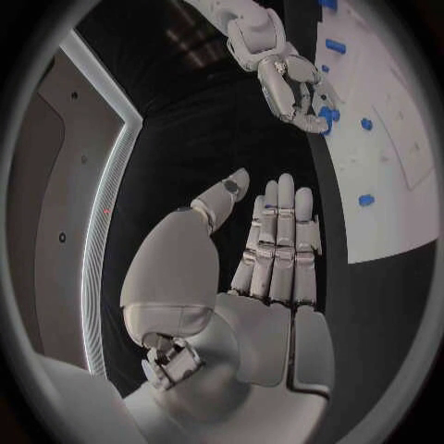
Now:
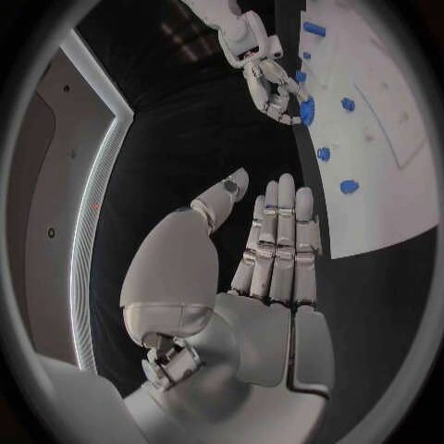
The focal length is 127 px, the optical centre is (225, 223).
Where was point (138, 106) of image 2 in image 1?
[147, 113]
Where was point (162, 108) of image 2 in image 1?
[171, 114]
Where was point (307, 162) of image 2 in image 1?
[323, 171]
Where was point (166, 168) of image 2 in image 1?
[179, 175]
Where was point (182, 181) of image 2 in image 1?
[195, 188]
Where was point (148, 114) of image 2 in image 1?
[157, 120]
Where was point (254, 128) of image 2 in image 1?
[266, 133]
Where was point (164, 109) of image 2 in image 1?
[173, 115]
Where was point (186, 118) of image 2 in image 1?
[196, 124]
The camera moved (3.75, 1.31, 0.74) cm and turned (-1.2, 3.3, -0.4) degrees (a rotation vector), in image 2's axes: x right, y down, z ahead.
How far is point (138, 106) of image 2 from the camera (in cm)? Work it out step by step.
In image 1: (147, 113)
Lens distortion: too large to triangulate
Depth by eye ≈ 121.5 cm
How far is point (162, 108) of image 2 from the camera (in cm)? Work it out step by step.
In image 1: (171, 114)
Lens distortion: too large to triangulate
Depth by eye ≈ 107.5 cm
